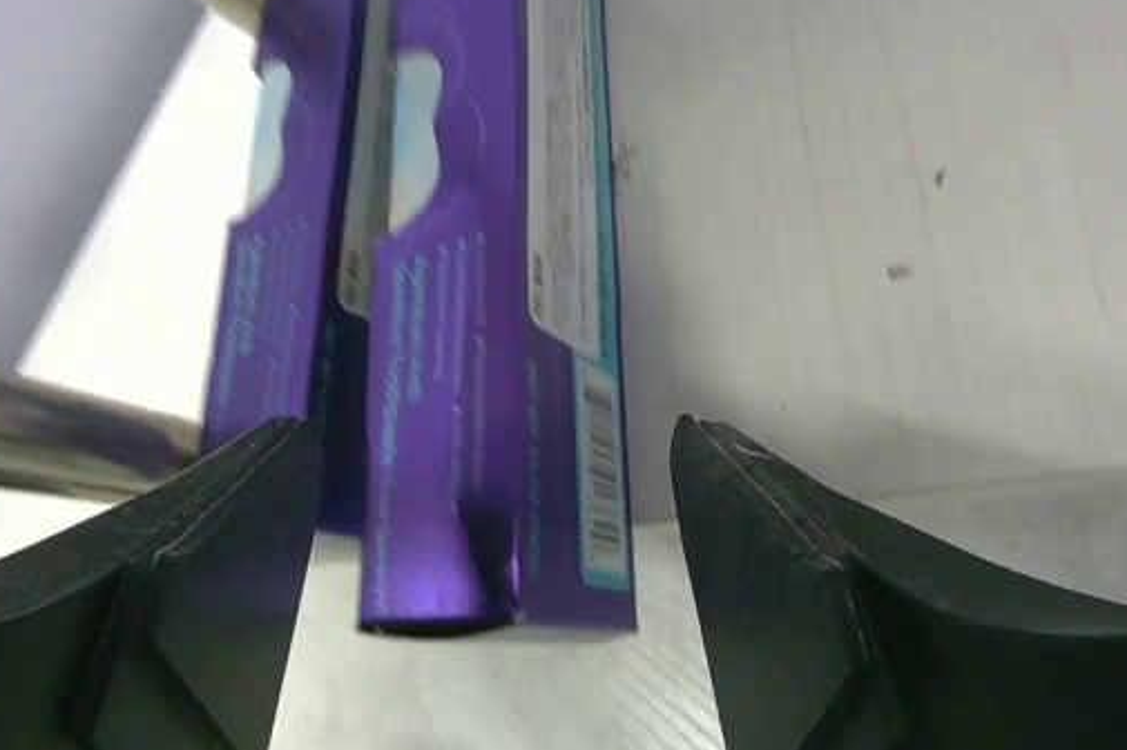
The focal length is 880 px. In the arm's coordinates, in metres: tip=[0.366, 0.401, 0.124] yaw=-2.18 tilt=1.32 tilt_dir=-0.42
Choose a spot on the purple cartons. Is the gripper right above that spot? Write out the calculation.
Purple cartons: at (485, 233)
Where the gripper would land: (515, 441)
Error right in the image ~ -0.005 m
Error up in the image ~ 0.042 m
Image right, in the arm's axes = (cos(yaw), sin(yaw)) = (cos(-2.18), sin(-2.18)) = (-0.572, -0.820)
Image up, in the arm's axes = (-sin(yaw), cos(yaw)) = (0.820, -0.572)
Move = error right * image right + error up * image up = -0.005 * (-0.572, -0.820) + 0.042 * (0.820, -0.572) = (0.037, -0.020) m
Target = tip + move = (0.366, 0.401) + (0.037, -0.020) = (0.403, 0.381) m
Distance to move = sqrt(0.037**2 + (-0.020)**2) = 0.042 m
Lined up (within 0.02 m)? 0.042 >= 0.02, so no
